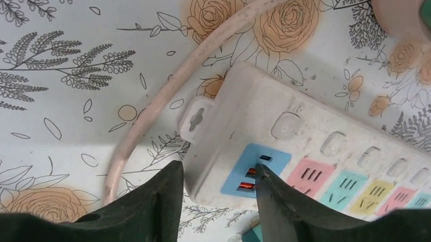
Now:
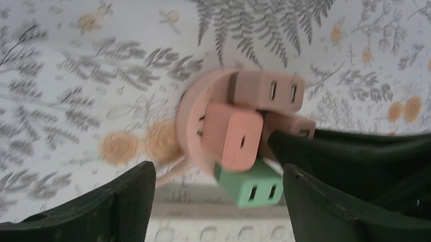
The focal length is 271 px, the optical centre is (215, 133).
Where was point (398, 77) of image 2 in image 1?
out of view
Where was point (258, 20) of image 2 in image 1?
out of view
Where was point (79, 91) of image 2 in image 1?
out of view
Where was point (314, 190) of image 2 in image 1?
on the gripper
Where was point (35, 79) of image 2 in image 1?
out of view
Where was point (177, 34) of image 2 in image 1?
out of view
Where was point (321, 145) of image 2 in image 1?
moved
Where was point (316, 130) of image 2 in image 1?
moved
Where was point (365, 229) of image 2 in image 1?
on the gripper
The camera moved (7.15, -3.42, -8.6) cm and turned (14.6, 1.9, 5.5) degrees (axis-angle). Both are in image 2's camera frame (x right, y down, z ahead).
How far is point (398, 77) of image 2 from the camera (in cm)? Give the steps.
Same point in image 1: out of view, so can't triangulate
Depth by eye ≈ 35.6 cm
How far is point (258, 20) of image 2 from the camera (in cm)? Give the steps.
Same point in image 1: out of view, so can't triangulate
Depth by eye ≈ 24.8 cm
